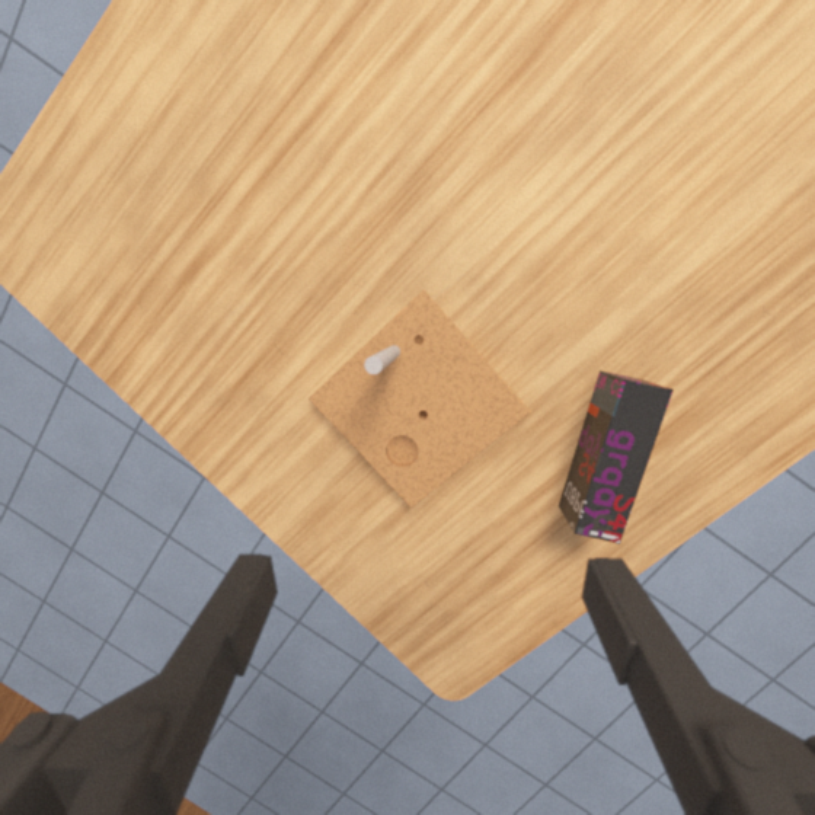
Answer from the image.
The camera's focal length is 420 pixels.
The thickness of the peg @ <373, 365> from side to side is 8 mm.
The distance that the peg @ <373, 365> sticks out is 69 mm.
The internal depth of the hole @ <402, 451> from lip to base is 5 mm.
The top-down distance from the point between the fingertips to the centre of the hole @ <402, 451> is 30 mm.
